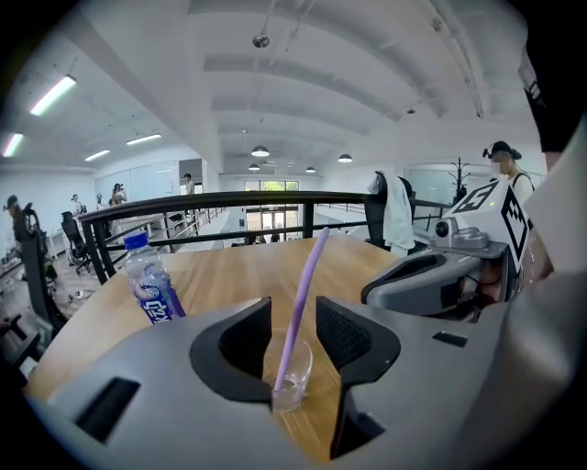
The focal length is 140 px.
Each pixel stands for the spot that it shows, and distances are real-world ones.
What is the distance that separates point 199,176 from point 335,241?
5.435m

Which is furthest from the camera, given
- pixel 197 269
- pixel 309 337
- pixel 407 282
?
pixel 197 269

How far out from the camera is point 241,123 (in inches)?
149.13

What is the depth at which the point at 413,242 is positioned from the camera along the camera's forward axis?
672 millimetres

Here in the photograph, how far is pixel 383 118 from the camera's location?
10.999 feet

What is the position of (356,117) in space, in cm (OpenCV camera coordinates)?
(205.5, -381.5, 352.8)

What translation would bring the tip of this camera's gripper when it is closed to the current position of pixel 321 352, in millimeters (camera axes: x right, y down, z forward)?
(42, 160, 90)

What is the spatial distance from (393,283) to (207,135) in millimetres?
4917

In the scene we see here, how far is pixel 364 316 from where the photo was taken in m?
0.063

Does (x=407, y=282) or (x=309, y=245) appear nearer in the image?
(x=407, y=282)

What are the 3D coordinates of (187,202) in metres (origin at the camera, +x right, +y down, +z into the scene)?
(-0.560, -0.162, 0.618)

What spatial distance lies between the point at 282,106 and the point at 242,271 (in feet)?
15.497

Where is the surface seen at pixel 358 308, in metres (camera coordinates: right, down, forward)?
(0.038, 0.045, 0.072)

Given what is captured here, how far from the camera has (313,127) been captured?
4.292 m

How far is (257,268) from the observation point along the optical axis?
47.7cm

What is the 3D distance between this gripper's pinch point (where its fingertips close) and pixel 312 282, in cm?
31.4

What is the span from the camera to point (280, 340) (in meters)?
0.225

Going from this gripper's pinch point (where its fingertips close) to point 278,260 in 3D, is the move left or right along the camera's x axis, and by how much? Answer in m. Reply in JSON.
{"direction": "left", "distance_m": 0.069}

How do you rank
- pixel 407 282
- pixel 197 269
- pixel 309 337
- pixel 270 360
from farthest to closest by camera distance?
pixel 197 269 → pixel 309 337 → pixel 270 360 → pixel 407 282

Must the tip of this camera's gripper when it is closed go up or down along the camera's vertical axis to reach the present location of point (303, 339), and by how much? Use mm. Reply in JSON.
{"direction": "down", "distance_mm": 152}

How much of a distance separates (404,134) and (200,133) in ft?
21.219

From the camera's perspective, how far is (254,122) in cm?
384.6

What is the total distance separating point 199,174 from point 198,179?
0.169 metres

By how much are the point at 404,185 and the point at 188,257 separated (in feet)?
4.278

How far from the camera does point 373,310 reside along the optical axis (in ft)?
0.217

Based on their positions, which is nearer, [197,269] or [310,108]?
[197,269]

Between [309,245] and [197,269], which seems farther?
[309,245]
